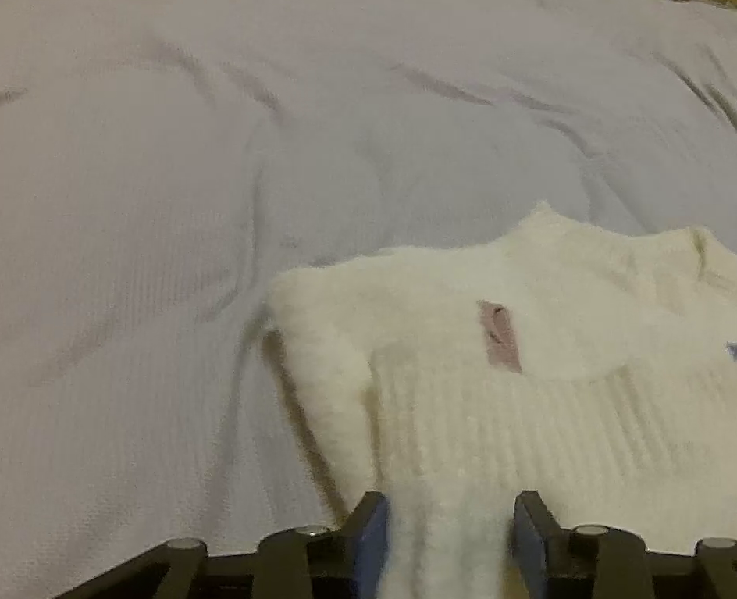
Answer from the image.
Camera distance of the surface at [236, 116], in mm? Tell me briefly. The distance from the camera to the surface at [236, 116] is 422 mm.
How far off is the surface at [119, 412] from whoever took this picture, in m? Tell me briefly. Seen from the camera, the surface at [119, 412] lies at a depth of 0.217 m.
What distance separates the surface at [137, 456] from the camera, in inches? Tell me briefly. Looking through the camera, the surface at [137, 456] is about 7.9 in away.
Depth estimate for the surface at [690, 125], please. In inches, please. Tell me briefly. Looking through the camera, the surface at [690, 125] is about 24.6 in away.
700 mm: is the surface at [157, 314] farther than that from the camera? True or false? False.
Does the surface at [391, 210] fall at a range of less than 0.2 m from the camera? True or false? False.
